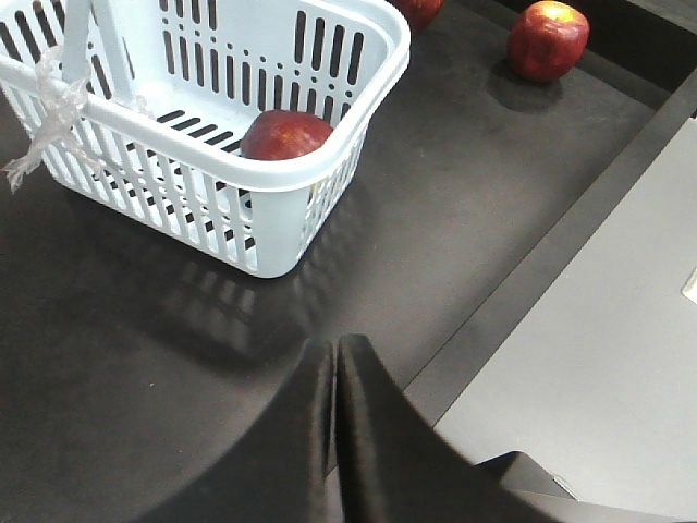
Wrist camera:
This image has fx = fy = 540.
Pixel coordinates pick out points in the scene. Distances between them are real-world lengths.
Prompt: how far apart the spot at (130, 353) and the spot at (283, 180)
No need to be exact. Reply in plain English.
Response: The Euclidean distance from the spot at (130, 353) to the spot at (283, 180) measures 179 mm.

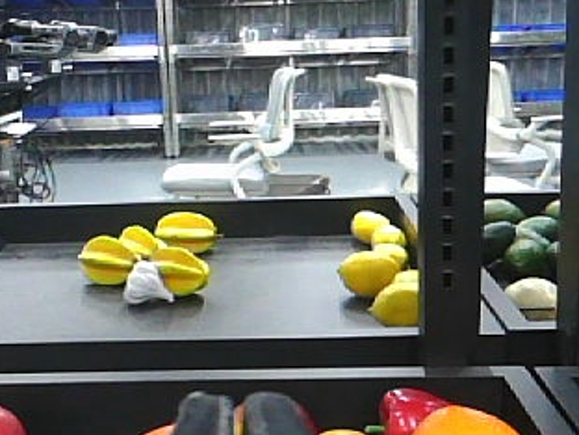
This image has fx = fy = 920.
Prompt: how far apart the spot at (77, 324) and the spot at (576, 65)
No need to be exact. Reply in plain English.
Response: The Euclidean distance from the spot at (77, 324) to the spot at (576, 65) measures 700 mm.

